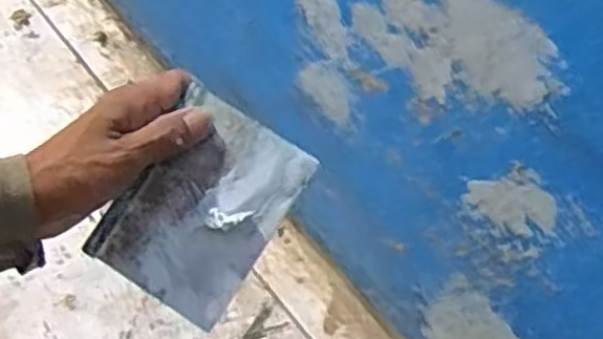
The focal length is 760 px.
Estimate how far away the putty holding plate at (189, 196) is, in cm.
45.2
